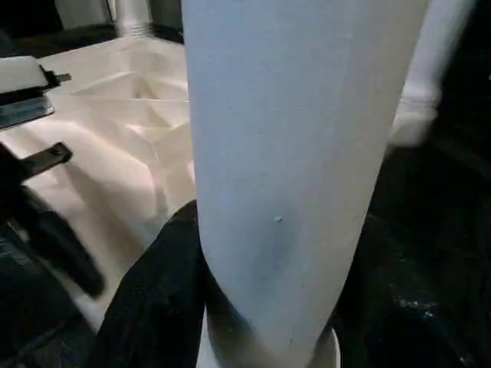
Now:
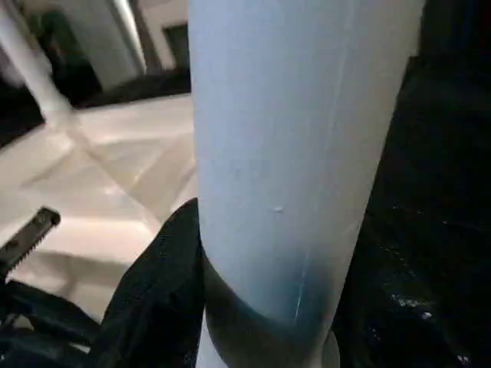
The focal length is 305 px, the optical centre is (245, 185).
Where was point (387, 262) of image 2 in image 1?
on the gripper
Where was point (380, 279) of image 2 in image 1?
on the gripper
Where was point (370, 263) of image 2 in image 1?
on the gripper
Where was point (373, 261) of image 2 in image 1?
on the gripper
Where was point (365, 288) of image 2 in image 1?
on the gripper
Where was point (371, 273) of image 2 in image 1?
on the gripper
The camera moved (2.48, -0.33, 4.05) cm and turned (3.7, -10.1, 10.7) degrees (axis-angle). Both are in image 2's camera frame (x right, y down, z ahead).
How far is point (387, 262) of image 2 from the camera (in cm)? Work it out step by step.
In image 1: it moves with the camera, so can't triangulate
Depth by eye ~ 6.5 cm
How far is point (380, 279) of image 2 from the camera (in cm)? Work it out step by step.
In image 1: it moves with the camera, so can't triangulate
Depth by eye ~ 6.2 cm
